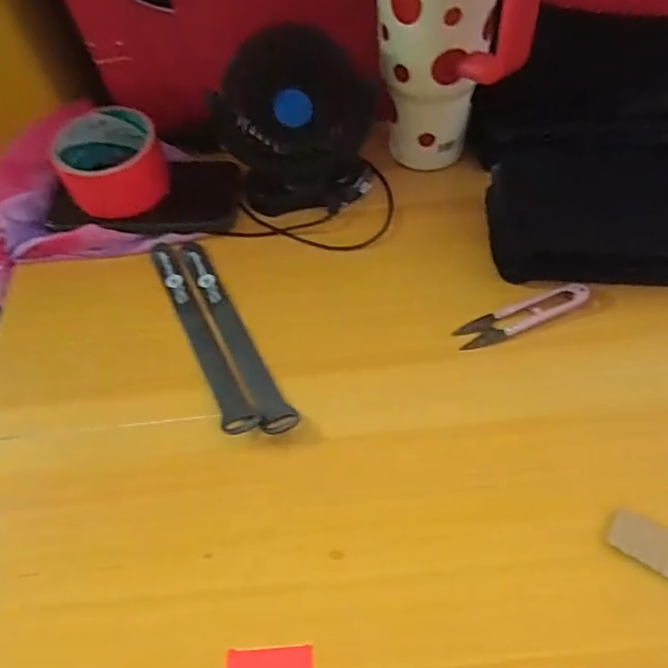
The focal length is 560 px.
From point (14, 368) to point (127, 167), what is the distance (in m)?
0.19

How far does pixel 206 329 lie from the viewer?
0.44 meters

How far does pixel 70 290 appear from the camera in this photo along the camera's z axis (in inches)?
19.18

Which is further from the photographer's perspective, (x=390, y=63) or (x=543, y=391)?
(x=390, y=63)

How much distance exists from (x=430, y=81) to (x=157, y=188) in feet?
0.81

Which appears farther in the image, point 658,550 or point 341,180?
point 341,180

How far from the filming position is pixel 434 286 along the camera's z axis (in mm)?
440

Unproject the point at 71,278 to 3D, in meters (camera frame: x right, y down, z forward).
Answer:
(-0.227, -0.048, 0.487)

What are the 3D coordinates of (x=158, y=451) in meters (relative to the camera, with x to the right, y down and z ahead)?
(-0.117, 0.079, 0.377)

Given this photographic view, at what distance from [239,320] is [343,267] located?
95mm

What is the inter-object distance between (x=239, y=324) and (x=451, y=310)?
163 mm

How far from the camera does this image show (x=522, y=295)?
424mm

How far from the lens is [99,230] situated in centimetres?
47.5

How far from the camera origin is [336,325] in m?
0.43

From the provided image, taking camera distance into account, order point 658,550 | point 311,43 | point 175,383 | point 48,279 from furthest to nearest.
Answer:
point 175,383 → point 48,279 → point 311,43 → point 658,550

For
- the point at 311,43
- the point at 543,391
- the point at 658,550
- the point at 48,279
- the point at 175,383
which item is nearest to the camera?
the point at 658,550

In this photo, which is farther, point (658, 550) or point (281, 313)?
point (281, 313)

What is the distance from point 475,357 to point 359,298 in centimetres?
10.2

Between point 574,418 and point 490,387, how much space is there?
0.06m

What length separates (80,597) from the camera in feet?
1.13

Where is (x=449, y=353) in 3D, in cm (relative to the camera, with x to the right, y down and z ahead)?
(8.4, 1.4, 40.9)

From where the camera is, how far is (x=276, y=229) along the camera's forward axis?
1.591 ft

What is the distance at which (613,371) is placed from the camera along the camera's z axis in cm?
38.0
